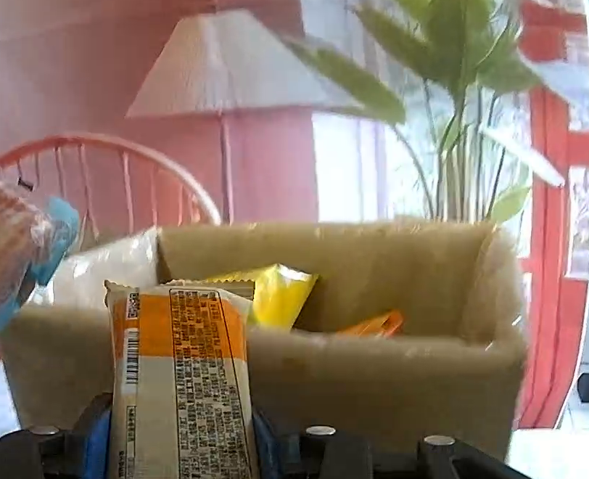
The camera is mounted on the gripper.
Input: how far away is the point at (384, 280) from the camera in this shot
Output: 15.6 inches
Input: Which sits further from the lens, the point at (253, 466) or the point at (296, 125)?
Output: the point at (296, 125)
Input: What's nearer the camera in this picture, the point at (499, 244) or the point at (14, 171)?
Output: the point at (499, 244)
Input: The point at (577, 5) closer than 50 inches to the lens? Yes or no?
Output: yes
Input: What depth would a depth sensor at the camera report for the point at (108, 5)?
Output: 23.1 inches
